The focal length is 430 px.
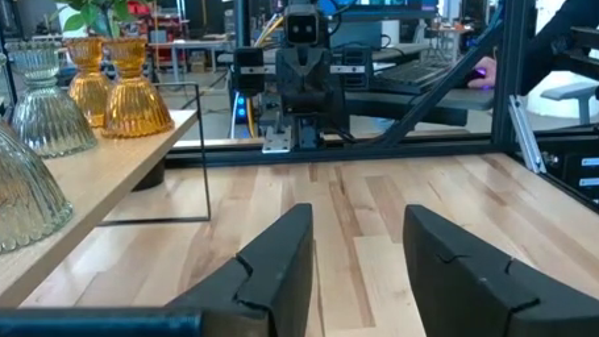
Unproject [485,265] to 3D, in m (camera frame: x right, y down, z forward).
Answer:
(0.031, 0.016, 0.071)

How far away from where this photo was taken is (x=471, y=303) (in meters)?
0.068

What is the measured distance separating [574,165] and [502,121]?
0.717ft

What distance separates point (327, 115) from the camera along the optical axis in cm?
78.1

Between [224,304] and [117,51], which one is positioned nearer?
[224,304]

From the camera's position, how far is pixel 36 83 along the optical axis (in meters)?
0.493

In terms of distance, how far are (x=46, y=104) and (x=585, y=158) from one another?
0.939 metres

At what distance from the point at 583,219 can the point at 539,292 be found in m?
0.585

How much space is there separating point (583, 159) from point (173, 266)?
81.4 cm

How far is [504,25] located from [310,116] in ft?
1.218

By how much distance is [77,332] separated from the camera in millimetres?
37

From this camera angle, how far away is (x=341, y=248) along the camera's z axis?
50.0cm

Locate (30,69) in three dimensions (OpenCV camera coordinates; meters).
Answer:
(-0.298, -0.111, 0.481)

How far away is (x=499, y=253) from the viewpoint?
76 mm

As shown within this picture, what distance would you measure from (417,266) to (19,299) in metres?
0.338

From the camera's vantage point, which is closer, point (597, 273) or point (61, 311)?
point (61, 311)

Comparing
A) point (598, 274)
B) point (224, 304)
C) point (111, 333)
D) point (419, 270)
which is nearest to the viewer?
point (111, 333)

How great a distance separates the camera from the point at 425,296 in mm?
90

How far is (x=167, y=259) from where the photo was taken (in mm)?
496

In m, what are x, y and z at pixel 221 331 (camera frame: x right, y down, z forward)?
(-0.007, 0.015, 0.041)

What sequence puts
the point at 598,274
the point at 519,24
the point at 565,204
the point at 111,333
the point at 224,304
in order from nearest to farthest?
the point at 111,333 → the point at 224,304 → the point at 598,274 → the point at 565,204 → the point at 519,24

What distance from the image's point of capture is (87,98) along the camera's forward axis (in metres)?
0.588
